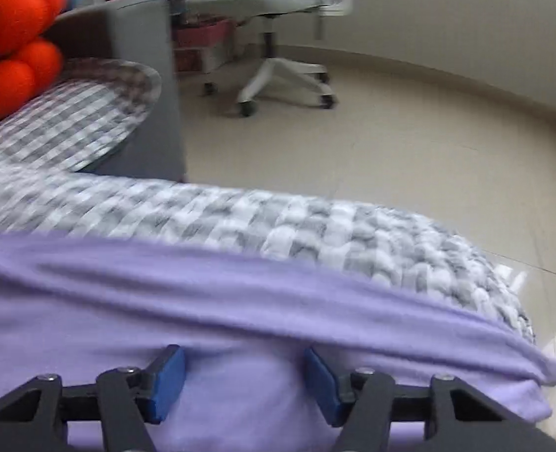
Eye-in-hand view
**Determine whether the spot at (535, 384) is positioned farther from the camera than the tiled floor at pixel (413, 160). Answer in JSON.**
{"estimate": false}

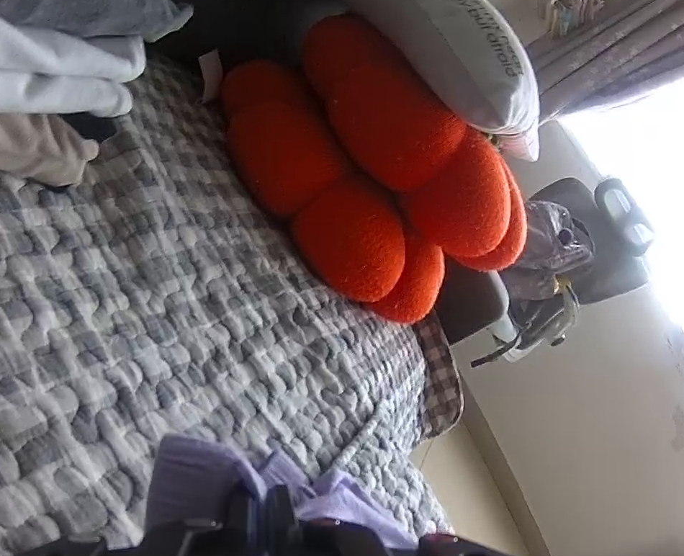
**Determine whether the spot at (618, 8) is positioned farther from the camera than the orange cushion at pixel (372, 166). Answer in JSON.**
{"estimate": true}

